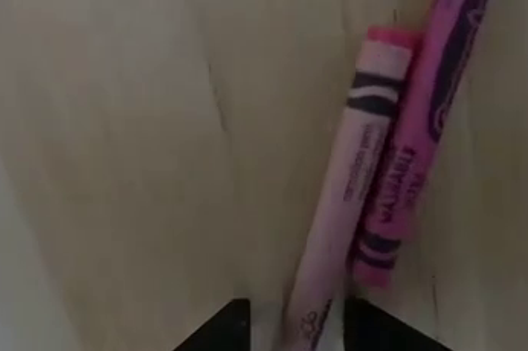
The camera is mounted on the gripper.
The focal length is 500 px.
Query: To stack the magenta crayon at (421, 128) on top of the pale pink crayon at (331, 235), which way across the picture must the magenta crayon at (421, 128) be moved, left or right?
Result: left
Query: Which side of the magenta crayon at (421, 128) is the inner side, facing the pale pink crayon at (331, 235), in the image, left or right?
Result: left
